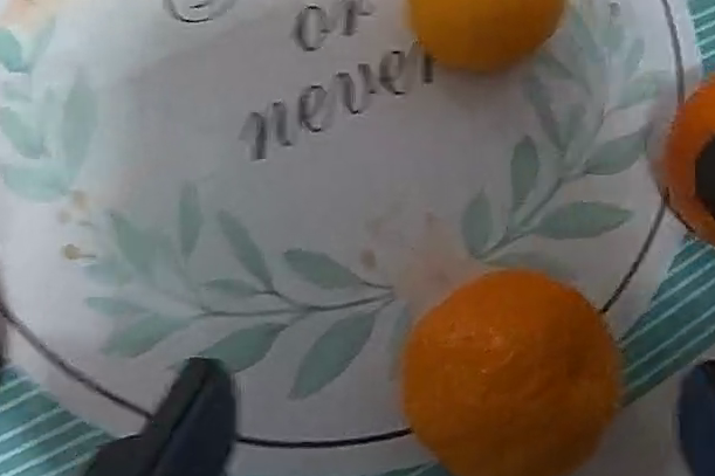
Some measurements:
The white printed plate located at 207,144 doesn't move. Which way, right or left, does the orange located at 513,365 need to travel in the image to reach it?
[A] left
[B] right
[A]
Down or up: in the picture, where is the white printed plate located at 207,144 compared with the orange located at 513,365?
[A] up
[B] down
[A]
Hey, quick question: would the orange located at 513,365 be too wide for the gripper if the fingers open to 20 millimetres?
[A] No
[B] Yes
[B]
